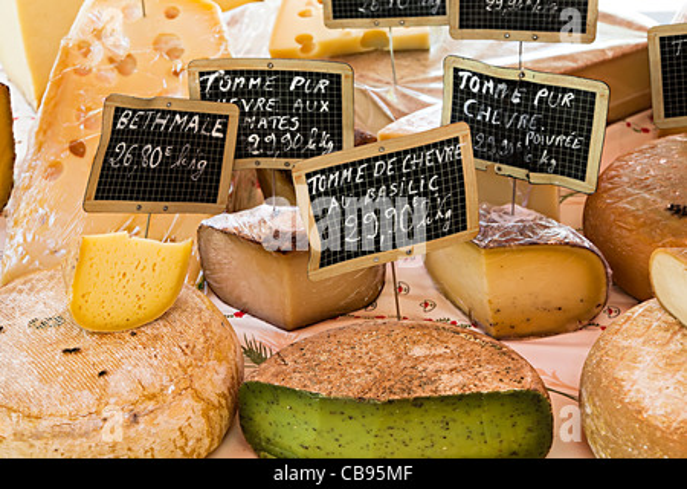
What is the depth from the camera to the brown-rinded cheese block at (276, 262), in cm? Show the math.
Edge pixels: (207, 218), (352, 312)
Physical size parallel to the image plane ≈ 12.6 cm
Apparent size = √((352 - 207)² + (312 - 218)²) = 173 px
Focal length ≈ 1180 px
Depth = focal length · physical size / apparent size = 1180 · 12.6 / 173 = 85.9 cm
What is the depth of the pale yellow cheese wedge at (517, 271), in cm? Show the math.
Edge pixels: (426, 270), (610, 270)
Physical size parallel to the image plane ≈ 13.0 cm
Apparent size = 610 - 426 = 184 px
Depth = focal length · physical size / apparent size = 1180 · 13.0 / 184 = 83.4 cm
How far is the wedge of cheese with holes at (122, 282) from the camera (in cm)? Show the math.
Edge pixels: (69, 281), (185, 280)
Physical size parallel to the image plane ≈ 7.3 cm
Apparent size = √((185 - 69)² + (281 - 280)²) = 116 px
Depth = focal length · physical size / apparent size = 1180 · 7.3 / 116 = 74.3 cm
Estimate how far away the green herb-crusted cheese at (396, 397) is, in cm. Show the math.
Edge pixels: (239, 391), (548, 391)
Physical size parallel to the image plane ≈ 18.4 cm
Apparent size = 548 - 239 = 309 px
Depth = focal length · physical size / apparent size = 1180 · 18.4 / 309 = 70.3 cm
